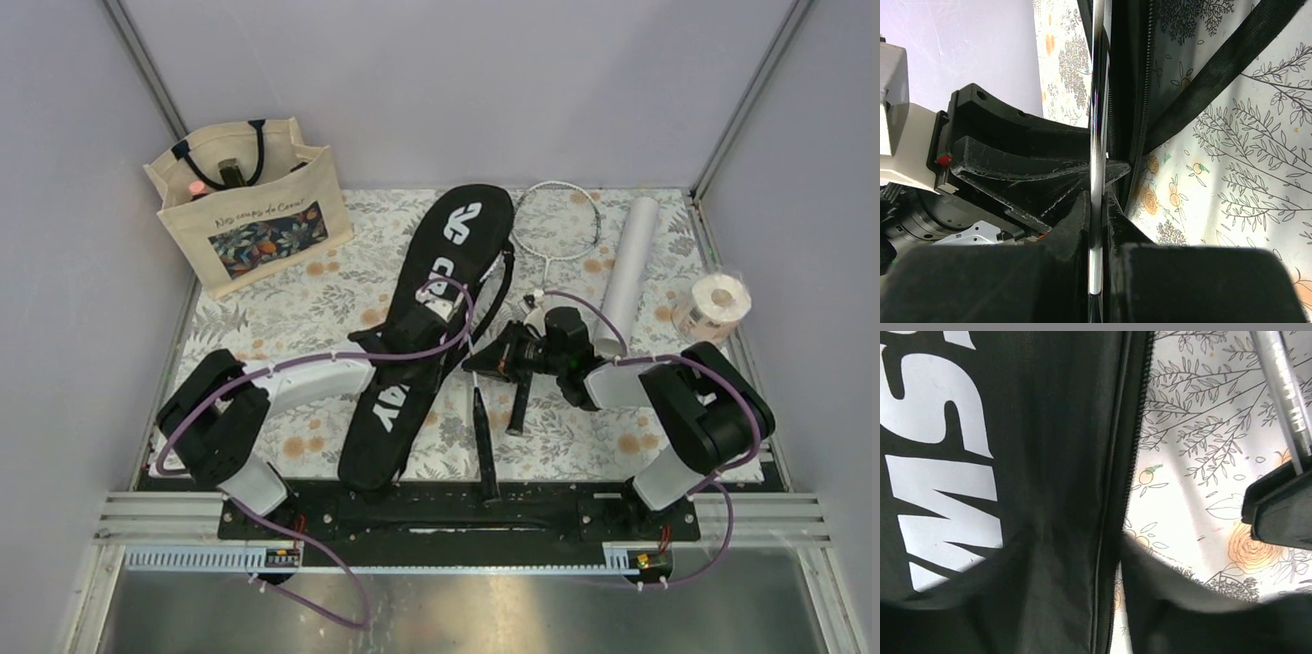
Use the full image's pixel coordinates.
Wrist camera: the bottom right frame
Assess if the surface at x=908, y=564 is at a larger distance from the camera than the surface at x=1191, y=580. Return a boolean.
=> True
Can you measure the cover at x=1044, y=419 to the surface at x=1237, y=464? I need it in meters.
=> 0.117
checking depth order, the cover at x=1044, y=419 or the surface at x=1142, y=500 nearer the camera?
=> cover at x=1044, y=419
I want to know how far the surface at x=1042, y=379 is from the camera. I need it in meters.
=> 0.138
Taking depth into account, what's the distance between the surface at x=1191, y=580 and the surface at x=994, y=505? I need it in meters.
=> 0.104
Which would the camera see as farther away: the surface at x=1237, y=464 or the surface at x=923, y=522?
=> surface at x=1237, y=464
